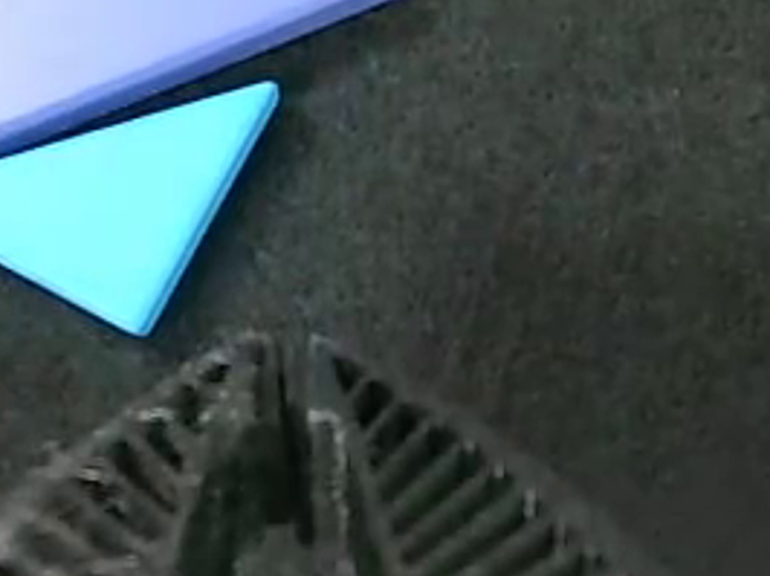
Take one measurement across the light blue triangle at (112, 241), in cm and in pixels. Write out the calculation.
Physical size ≈ 2.6 cm
Edges: (81, 133), (140, 333)
Size in pixels = √((140 − 81)² + (333 − 133)²) = 209 px
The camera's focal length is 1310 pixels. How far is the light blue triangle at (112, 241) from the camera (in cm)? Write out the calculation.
Depth = focal length × physical size ÷ size in pixels = 1310 × 2.6 ÷ 209 = 16.3 cm
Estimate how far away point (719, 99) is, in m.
0.170
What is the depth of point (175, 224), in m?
0.160
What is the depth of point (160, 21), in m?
0.164
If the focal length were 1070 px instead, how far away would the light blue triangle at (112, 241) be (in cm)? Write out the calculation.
Depth = focal length × physical size ÷ size in pixels = 1070 × 2.6 ÷ 209 = 13.3 cm
